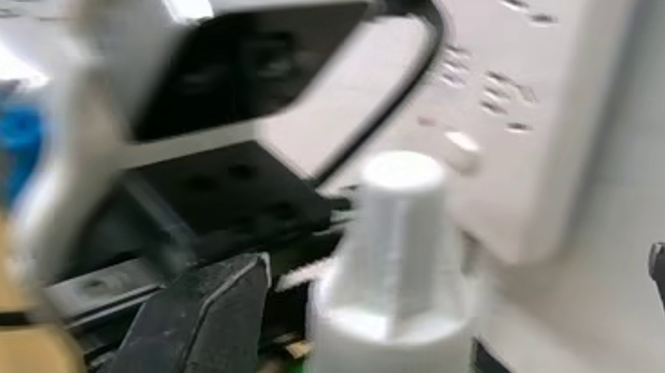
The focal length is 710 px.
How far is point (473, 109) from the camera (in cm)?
29.2
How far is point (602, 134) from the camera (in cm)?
28.7
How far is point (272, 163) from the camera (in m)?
0.184
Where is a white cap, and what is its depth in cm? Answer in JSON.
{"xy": [392, 305], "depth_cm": 11.4}
